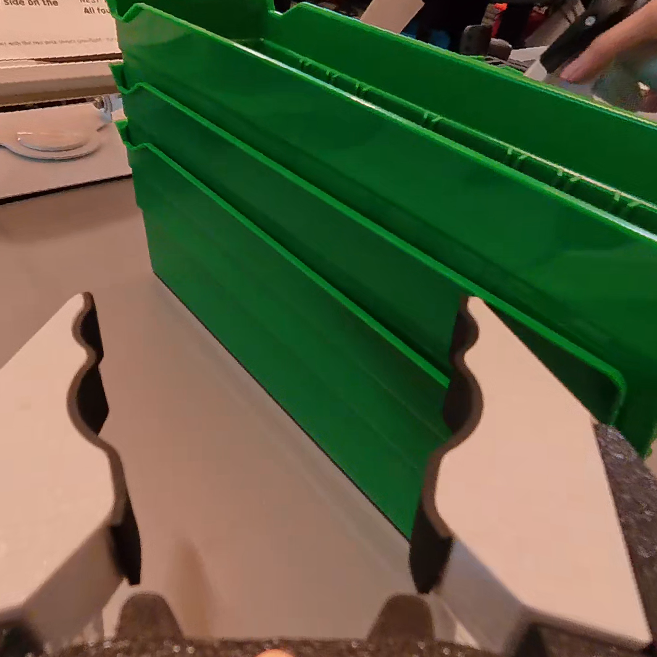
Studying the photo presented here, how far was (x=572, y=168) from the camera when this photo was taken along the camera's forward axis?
0.215 meters

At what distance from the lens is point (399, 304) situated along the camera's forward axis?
17.6 cm

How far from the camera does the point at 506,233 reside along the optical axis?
140 mm

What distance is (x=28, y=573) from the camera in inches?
2.33

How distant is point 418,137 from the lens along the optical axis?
147 mm

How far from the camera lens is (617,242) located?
0.121 meters

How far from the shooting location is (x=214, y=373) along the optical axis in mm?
285

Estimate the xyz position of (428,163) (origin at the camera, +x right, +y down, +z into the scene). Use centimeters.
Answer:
(2.7, -4.7, 14.8)

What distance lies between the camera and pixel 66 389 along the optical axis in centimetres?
8.9

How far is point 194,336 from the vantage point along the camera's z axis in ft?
0.997

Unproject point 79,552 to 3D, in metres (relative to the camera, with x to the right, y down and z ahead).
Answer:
(-0.034, 0.030, 0.062)

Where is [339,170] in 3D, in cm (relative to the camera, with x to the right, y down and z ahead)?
(0.2, -5.5, 17.5)
